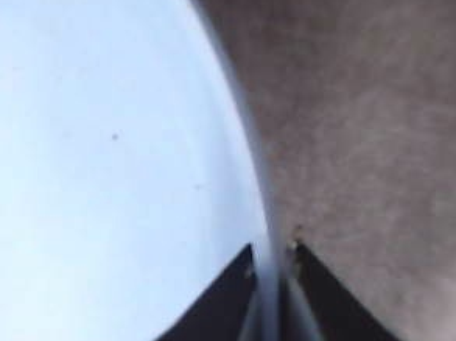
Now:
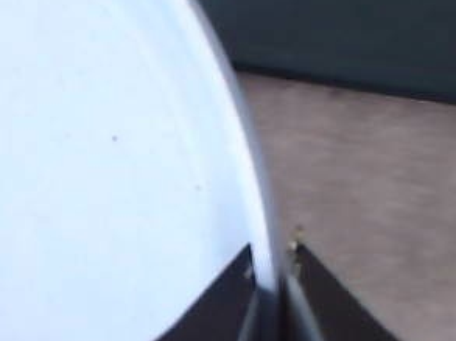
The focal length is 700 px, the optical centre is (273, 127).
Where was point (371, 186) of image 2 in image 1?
[368, 100]
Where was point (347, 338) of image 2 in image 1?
on the gripper
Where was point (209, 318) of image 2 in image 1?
on the gripper
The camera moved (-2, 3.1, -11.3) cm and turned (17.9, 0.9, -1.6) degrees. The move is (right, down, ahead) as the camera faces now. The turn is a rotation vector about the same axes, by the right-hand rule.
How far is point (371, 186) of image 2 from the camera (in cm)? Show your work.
Same point in image 1: (368, 100)
Lens distortion: small
Corrected for the turn = (368, 100) rotated by (-17.9, -0.9, 1.6) degrees = (358, 326)
Disparity in y = 326 - 186 = 140 px
Pixels from centre = 326 - 127 = 199 px
Depth = (focal length * move down - pixels from centre * move ahead) / disparity = (700 * 3.1 - 199 * (-11.3)) / 140 = (2170 - (-2248.7)) / 140 = 4418.7 / 140 = 31.6 cm
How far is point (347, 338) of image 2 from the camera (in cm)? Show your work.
Same point in image 1: it moves with the camera, so can't triangulate
Estimated depth: about 9.3 cm
